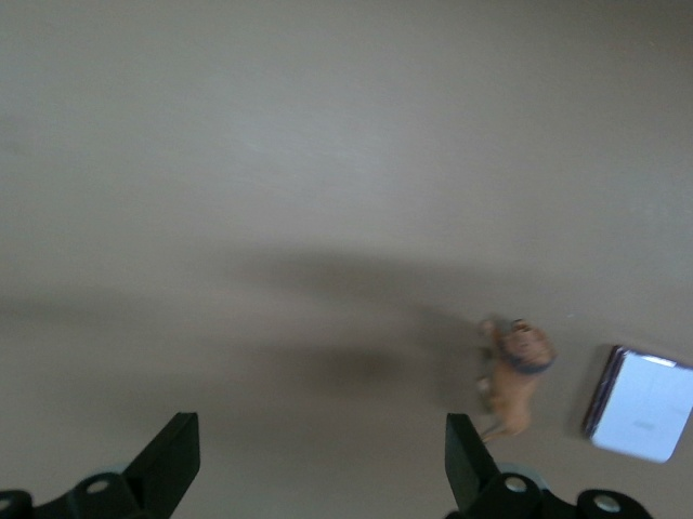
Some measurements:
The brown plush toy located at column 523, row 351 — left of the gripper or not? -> no
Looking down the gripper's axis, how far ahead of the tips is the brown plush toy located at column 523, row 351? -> 0.143 m in the pointing direction.
